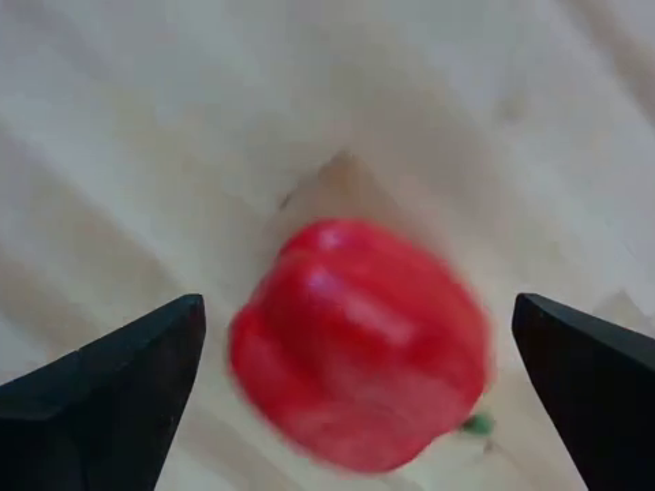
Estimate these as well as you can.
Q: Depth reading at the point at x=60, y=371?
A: 6.6 centimetres
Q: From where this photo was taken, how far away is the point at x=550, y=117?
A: 16.6 centimetres
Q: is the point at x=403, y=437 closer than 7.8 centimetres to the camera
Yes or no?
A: no
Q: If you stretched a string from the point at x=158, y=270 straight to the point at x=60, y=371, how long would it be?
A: 13.4 centimetres
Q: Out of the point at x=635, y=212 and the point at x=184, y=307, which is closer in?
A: the point at x=184, y=307
